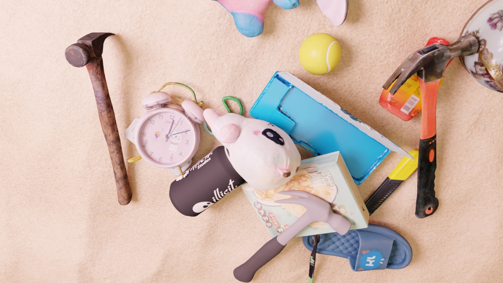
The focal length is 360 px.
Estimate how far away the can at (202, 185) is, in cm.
66.6
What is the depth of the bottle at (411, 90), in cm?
58.2
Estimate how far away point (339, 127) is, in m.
0.538
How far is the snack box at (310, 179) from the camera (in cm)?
65.5
